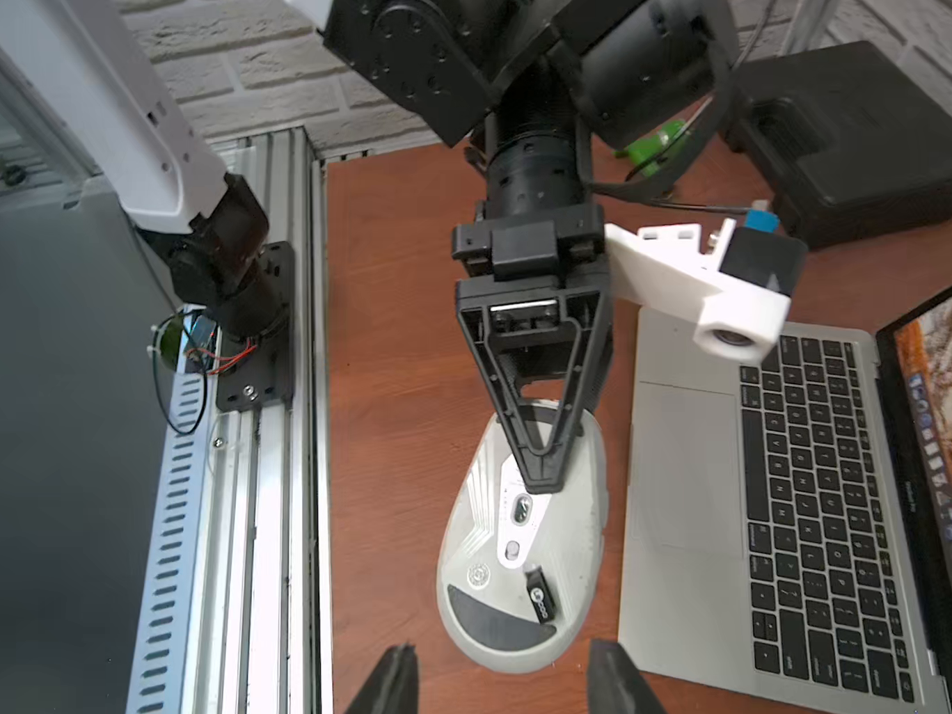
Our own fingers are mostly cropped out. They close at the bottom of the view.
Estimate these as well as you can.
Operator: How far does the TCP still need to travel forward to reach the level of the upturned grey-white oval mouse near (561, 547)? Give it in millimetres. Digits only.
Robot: 79
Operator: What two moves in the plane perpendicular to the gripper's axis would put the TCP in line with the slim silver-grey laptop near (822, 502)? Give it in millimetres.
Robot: 246 right, 139 down
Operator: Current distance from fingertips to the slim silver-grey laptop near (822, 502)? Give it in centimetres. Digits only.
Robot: 36.9
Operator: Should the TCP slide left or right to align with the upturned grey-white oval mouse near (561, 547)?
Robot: right
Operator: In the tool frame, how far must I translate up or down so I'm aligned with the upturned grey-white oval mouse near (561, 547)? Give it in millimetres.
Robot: 41 down
